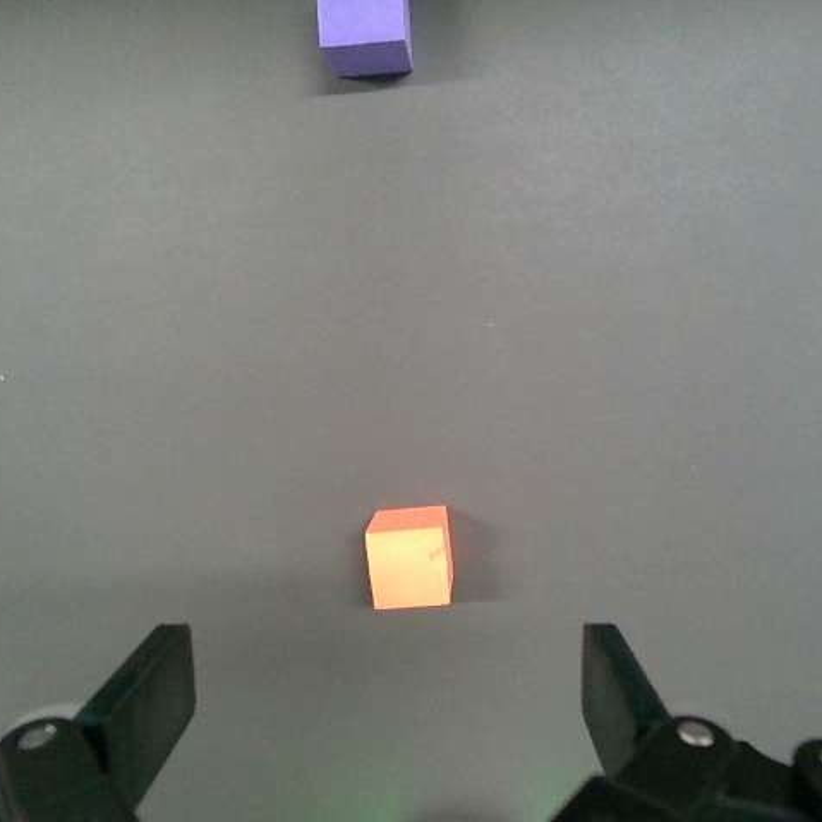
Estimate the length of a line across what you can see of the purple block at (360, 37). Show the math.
True size ~ 6.3 cm
Endpoints: (320, 37), (409, 37)
Size in pixels = 409 - 320 = 89 px
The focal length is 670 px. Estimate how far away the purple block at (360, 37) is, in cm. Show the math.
Depth = focal length * true size / size in pixels = 670 * 6.3 / 89 = 47.4 cm
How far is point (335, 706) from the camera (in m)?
0.598
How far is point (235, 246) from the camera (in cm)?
55.1
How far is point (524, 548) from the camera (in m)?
0.563
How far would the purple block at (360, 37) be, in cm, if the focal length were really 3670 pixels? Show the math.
Depth = focal length * true size / size in pixels = 3670 * 6.3 / 89 = 259.8 cm
